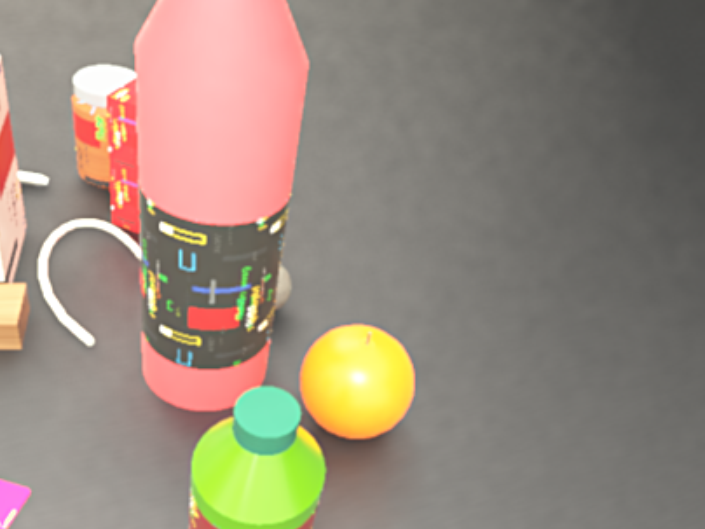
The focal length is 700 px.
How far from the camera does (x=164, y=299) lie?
41.9cm

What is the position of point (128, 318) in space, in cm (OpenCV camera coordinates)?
(-17.1, 4.1, 52.9)

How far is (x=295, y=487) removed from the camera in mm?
318

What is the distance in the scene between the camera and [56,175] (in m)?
0.66

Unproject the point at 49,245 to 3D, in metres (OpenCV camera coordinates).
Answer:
(-0.249, -0.016, 0.572)

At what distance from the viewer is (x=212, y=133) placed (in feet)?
1.14

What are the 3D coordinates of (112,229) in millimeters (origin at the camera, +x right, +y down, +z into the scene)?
(-208, -30, 604)

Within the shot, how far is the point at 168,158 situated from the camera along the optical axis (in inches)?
14.21

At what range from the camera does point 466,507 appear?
1.471 ft

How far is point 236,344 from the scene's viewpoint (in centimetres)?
44.3

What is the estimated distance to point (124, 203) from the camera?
1.969 ft

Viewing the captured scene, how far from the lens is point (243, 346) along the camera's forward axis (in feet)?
1.47
